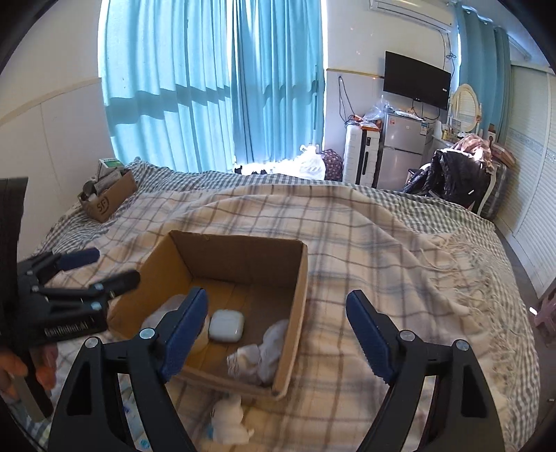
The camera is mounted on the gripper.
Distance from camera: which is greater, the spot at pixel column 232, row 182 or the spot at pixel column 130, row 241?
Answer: the spot at pixel column 232, row 182
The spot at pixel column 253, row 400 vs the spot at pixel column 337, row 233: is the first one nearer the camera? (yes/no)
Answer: yes
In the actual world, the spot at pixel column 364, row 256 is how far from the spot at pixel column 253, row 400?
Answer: approximately 0.310 m
